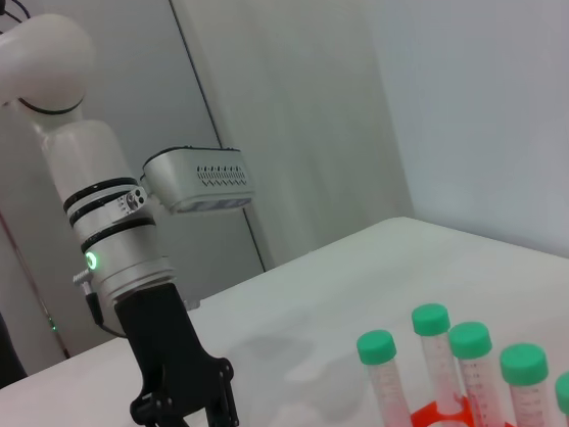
If you stretched a string from the point at (241,236) straight to the point at (477,146), how long would it be? 162.6cm
From the camera, how far is the point at (238,232)? 230.7cm
How much further away from here is the point at (241,236) than the point at (447,249)? 152.1cm
What's the range from the camera to the point at (516,240)? 74.1cm
camera to the point at (186,325) distance pls 45.9cm
camera distance: the point at (357,376) less than the point at (477,146)? yes
The point at (516,240) is how far from the point at (186,325)? 45.4cm
How far is the point at (357,376) to the point at (238,232)? 174.8cm
